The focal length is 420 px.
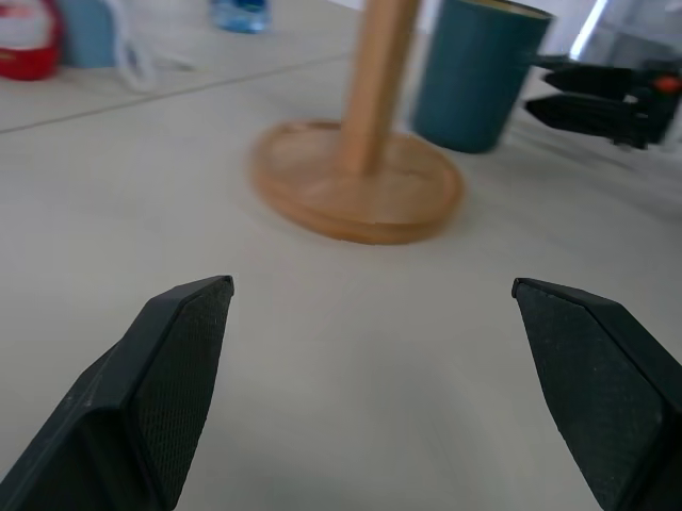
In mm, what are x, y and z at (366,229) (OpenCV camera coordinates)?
(12, -13, 207)

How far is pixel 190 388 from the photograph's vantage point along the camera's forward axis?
75 millimetres

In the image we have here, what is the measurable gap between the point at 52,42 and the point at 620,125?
1.367 ft

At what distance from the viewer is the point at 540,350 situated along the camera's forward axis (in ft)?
0.296

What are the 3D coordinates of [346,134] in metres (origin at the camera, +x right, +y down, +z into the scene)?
(0.003, -0.067, 0.233)

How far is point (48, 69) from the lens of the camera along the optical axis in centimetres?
29.2

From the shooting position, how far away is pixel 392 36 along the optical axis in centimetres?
19.3

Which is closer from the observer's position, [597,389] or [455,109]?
[597,389]

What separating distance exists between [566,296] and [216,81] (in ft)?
1.097

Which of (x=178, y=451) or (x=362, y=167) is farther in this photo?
(x=362, y=167)

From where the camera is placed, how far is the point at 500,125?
1.027 ft

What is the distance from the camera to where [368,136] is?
225 mm

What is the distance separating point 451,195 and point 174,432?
0.673ft

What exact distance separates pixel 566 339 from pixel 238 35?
489mm

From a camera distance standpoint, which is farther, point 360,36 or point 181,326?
point 360,36

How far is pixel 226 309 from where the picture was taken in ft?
0.323

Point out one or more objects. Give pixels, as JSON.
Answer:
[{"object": "mug", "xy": [478, 68]}]

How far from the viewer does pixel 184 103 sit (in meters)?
0.303
